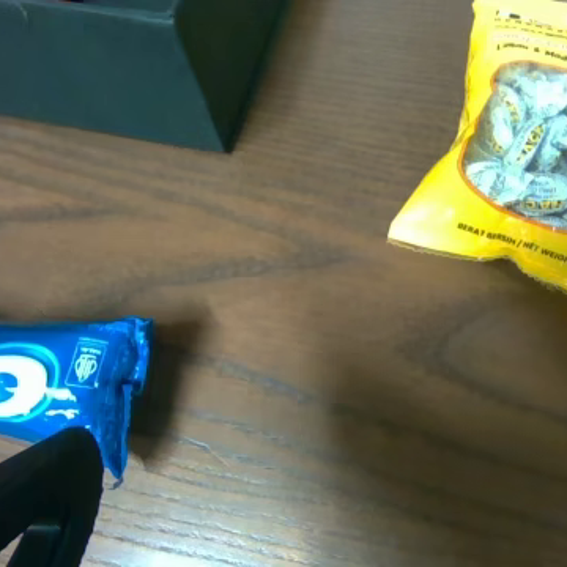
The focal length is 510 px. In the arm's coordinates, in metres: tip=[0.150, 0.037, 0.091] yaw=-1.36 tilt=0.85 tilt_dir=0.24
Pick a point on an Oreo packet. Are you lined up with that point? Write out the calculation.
Oreo packet: pixel (27, 380)
Going straight down, the gripper lands at: (354, 488)
Error right in the picture: about -0.107 m
Error up in the picture: about 0.031 m
Picture right, in the arm's axes = (cos(yaw), sin(yaw)) = (cos(-1.36), sin(-1.36)) = (0.209, -0.978)
Picture up, in the arm's axes = (-sin(yaw), cos(yaw)) = (0.978, 0.209)
Move = error right * picture right + error up * picture up = -0.107 * (0.209, -0.978) + 0.031 * (0.978, 0.209) = (0.008, 0.111) m
New position = tip + move = (0.150, 0.037) + (0.008, 0.111) = (0.158, 0.148) m
Distance to move = sqrt(0.008^2 + 0.111^2) = 0.111 m
Lined up (within 0.02 m)? 0.111 >= 0.02, so no
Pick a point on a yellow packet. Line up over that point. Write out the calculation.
Yellow packet: pixel (542, 194)
Going straight down, the gripper lands at: (354, 488)
Error right in the picture: about 0.075 m
Error up in the picture: about 0.107 m
Picture right, in the arm's axes = (cos(yaw), sin(yaw)) = (cos(-1.36), sin(-1.36)) = (0.209, -0.978)
Picture up, in the arm's axes = (-sin(yaw), cos(yaw)) = (0.978, 0.209)
Move = error right * picture right + error up * picture up = 0.075 * (0.209, -0.978) + 0.107 * (0.978, 0.209) = (0.120, -0.051) m
New position = tip + move = (0.150, 0.037) + (0.120, -0.051) = (0.270, -0.014) m
Distance to move = sqrt(0.120^2 + (-0.051)^2) = 0.130 m
Already lined up (within 0.02 m)? 0.130 >= 0.02, so no
